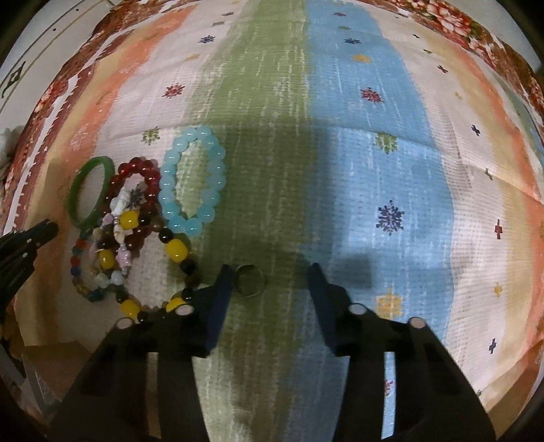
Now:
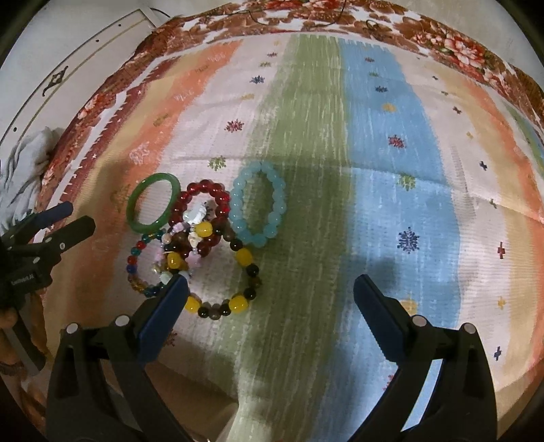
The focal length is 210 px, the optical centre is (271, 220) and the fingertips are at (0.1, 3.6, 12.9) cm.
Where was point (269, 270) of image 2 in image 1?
[209, 264]
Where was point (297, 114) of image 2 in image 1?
[247, 69]
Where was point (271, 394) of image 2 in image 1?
[231, 408]
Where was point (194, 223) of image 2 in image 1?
[116, 214]
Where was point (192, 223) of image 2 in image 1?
[115, 214]
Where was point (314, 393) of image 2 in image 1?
[279, 406]
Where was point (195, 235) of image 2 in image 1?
[120, 228]
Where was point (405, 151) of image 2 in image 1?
[383, 106]
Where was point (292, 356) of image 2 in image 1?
[247, 369]
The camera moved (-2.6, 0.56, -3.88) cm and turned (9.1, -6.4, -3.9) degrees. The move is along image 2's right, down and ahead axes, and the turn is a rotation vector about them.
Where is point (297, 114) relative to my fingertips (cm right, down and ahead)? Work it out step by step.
Match in image 1: (247, 69)
Lens distortion: too large to triangulate
Depth by eye ≈ 22.6 cm
Right of the camera ≈ 3.0 cm
Down from the camera ≈ -12.7 cm
From the fingertips = (right, down, depth) - fingertips = (3.0, -12.7, 22.6) - (0.1, 3.6, 12.9) = (2.9, -16.3, 9.7) cm
Between the fingers? no
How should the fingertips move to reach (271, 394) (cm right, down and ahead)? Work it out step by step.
Match in image 1: (231, 408)
Lens distortion: too large to triangulate
Depth by eye ≈ 11.7 cm
Right of the camera ≈ 0.0 cm
Down from the camera ≈ 13.2 cm
From the fingertips = (right, down, depth) - fingertips = (0.0, 13.2, 11.7) - (0.1, 3.6, 12.9) = (-0.1, 9.6, -1.2) cm
Between the fingers? no
